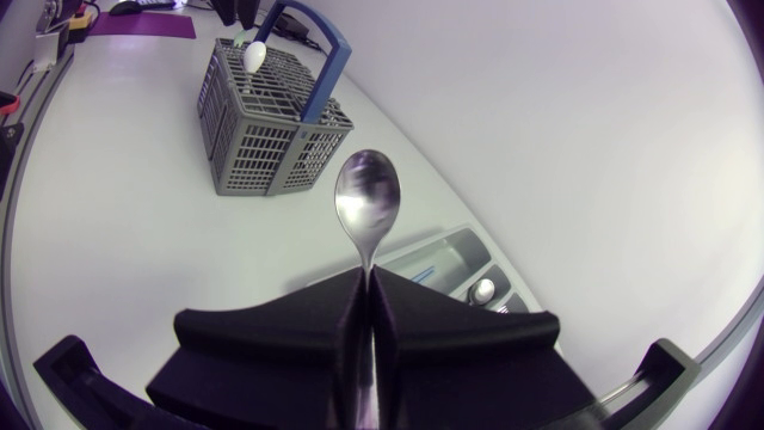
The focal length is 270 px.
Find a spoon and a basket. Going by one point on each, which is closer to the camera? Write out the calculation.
Spoon: pixel (367, 190), depth ≈ 10.8 cm
Basket: pixel (277, 127), depth ≈ 25.1 cm
Depths: 10.8 < 25.1
Closer: spoon
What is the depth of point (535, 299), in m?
0.58
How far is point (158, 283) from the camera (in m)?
0.18
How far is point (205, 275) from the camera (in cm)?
21.7
